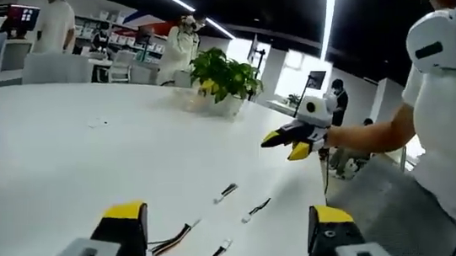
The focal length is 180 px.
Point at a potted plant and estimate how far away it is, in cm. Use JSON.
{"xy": [228, 81], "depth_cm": 81.4}
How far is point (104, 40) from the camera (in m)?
3.11
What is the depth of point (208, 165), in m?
0.40
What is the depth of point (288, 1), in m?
2.70
